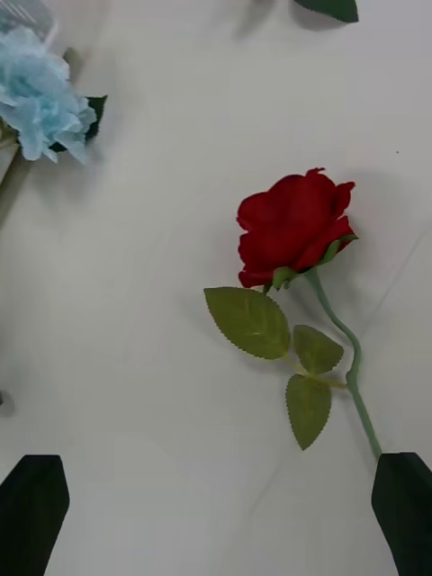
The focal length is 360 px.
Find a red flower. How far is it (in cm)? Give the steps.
Location: (296, 222)
Opposite edges: (241, 241), (347, 206)
Size in pixels = √((347 - 241)² + (241 - 206)²) = 112 px
True size ≈ 6.8 cm
Depth = focal length × true size / size in pixels = 360 × 6.8 / 112 = 21.9 cm
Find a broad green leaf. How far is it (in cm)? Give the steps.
Location: (314, 351)
Opposite edges: (293, 337), (335, 366)
Size in pixels = √((335 - 293)² + (366 - 337)²) = 51 px
True size ≈ 3.3 cm
Depth = focal length × true size / size in pixels = 360 × 3.3 / 51 = 23.3 cm
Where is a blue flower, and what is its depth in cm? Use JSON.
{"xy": [35, 93], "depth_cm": 35.6}
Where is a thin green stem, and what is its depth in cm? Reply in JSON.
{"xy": [351, 376], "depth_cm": 24.2}
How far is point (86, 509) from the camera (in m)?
0.333
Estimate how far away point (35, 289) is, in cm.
41.0
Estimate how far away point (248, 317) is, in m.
0.248
